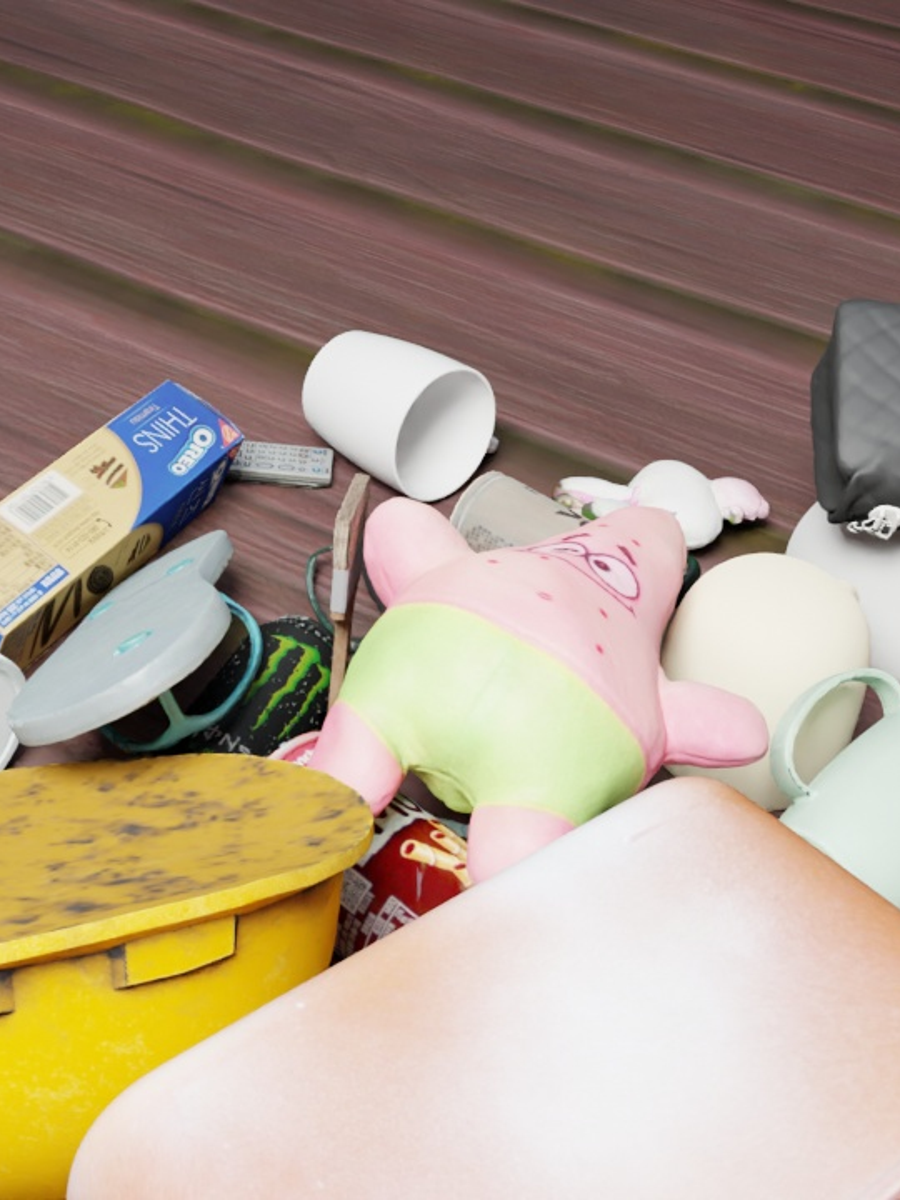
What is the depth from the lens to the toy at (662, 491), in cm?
87.8
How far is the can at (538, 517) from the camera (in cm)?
80.8
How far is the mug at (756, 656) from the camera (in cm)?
73.1
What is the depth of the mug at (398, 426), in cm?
90.5
